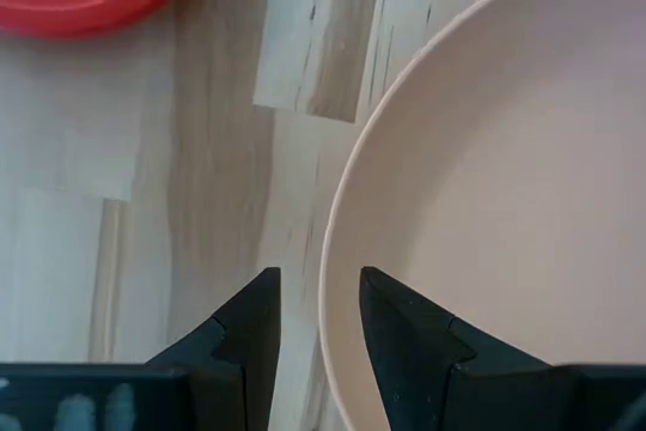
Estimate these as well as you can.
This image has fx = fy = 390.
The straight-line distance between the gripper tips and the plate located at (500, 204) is 118 millimeters.
